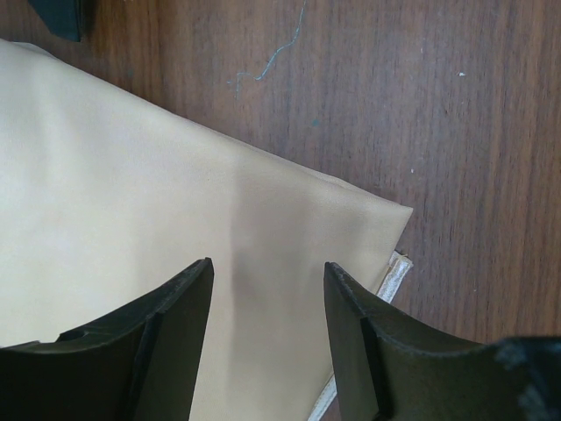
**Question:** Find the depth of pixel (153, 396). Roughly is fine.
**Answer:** 8 centimetres

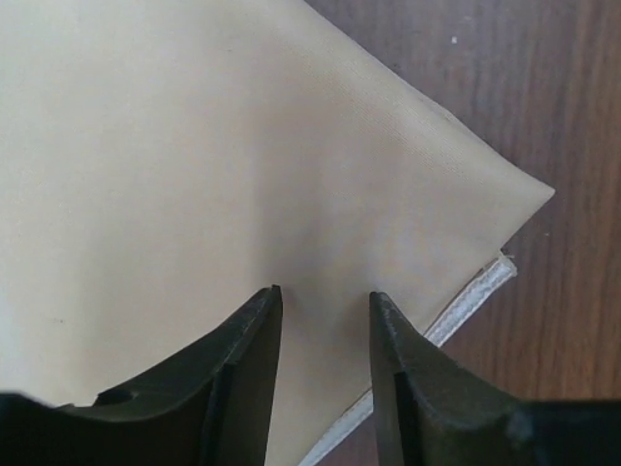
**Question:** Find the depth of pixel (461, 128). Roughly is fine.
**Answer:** 14 centimetres

